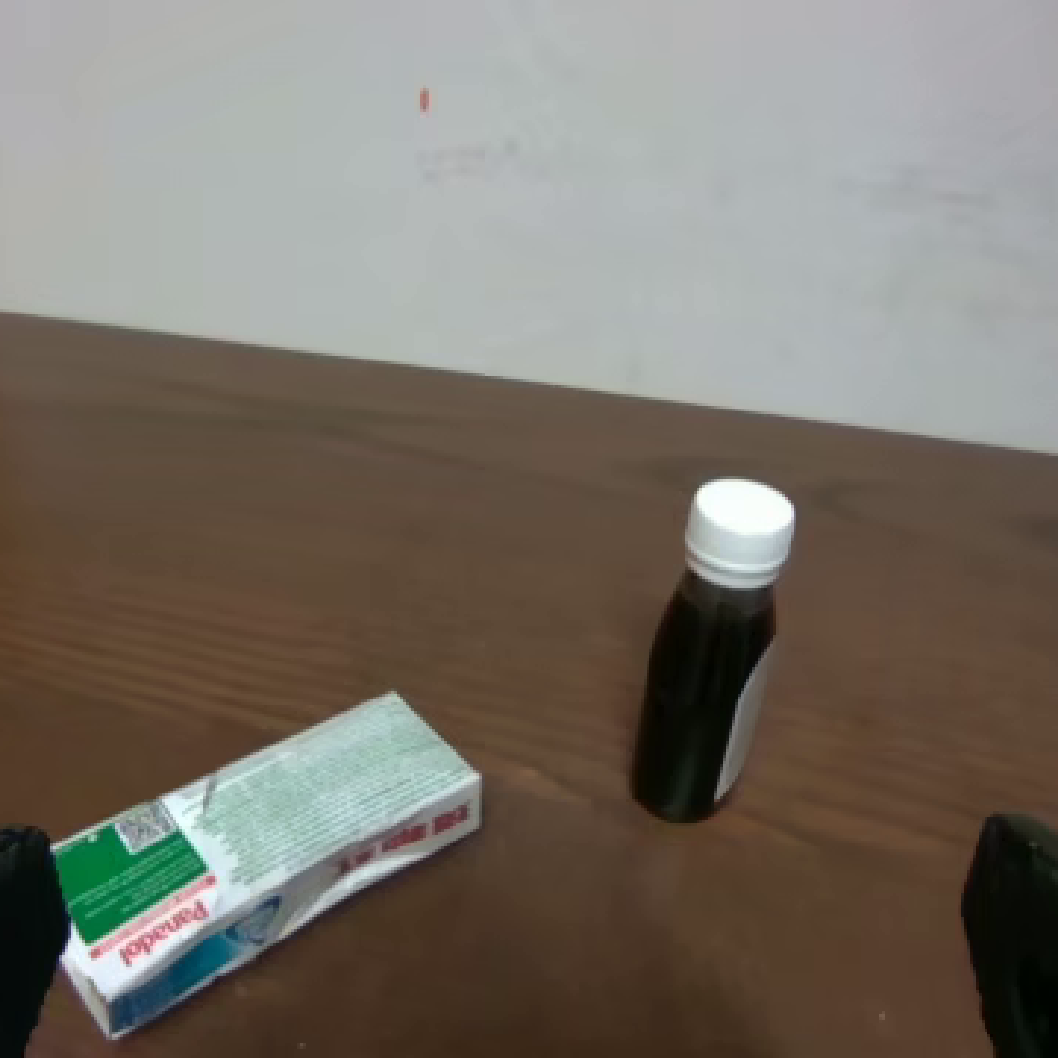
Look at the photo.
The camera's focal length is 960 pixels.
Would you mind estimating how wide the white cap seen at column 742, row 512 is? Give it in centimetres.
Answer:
About 2.9 cm across.
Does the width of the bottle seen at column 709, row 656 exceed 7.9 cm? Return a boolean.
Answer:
false
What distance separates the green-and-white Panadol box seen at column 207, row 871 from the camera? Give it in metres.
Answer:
It's about 0.255 m away.
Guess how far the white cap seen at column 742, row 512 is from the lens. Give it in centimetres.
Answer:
Roughly 27.0 cm.
